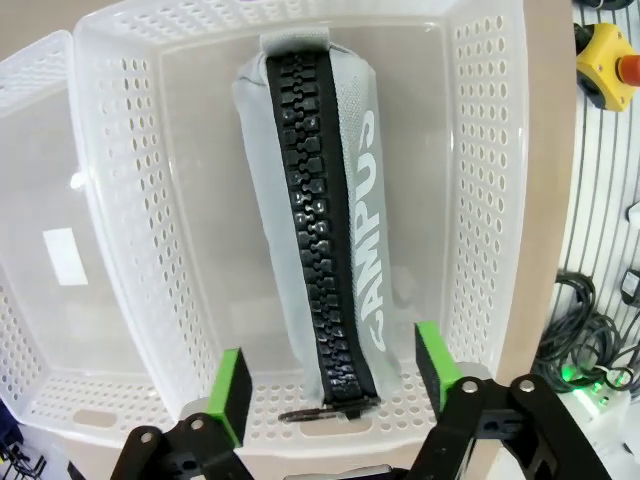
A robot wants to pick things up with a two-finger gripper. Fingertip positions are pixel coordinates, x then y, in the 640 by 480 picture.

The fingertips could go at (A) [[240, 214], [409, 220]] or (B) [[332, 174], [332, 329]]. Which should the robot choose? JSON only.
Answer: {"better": "A", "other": "too_narrow"}

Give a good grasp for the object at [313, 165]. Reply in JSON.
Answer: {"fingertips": [[256, 266], [408, 255]]}

